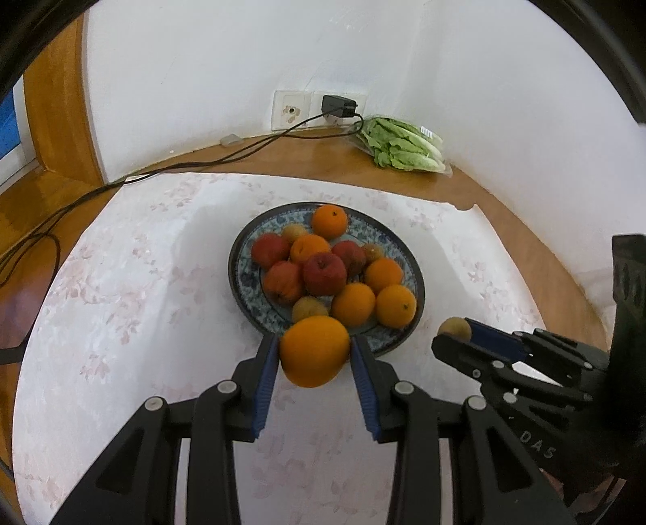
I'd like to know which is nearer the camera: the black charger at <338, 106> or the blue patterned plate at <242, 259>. Closer: the blue patterned plate
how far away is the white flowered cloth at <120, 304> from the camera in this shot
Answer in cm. 16.1 cm.
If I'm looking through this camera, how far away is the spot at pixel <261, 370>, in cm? It's about 8.5 cm away.
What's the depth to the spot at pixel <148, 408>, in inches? Roughly 2.2 in from the viewpoint.
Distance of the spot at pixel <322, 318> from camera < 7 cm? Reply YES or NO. NO
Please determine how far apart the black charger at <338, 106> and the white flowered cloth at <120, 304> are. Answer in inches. About 19.9 in, straight-line.
